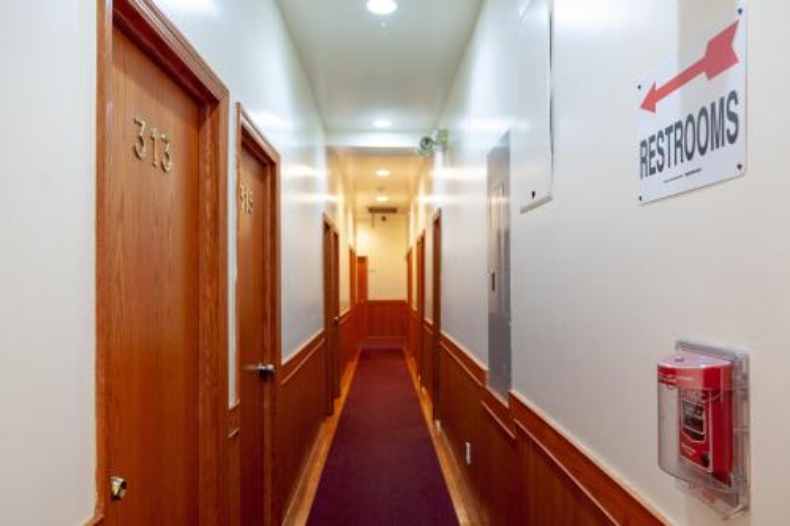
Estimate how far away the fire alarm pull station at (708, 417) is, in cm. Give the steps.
Edge pixels: (725, 346), (724, 517)
Actual size ~ 28.0 cm
Size in pixels = sqrt((725 - 724)**2 + (517 - 346)**2) = 171 px
Focal length ~ 500 px
Depth = focal length * actual size / size in pixels = 500 * 28.0 / 171 = 81.9 cm
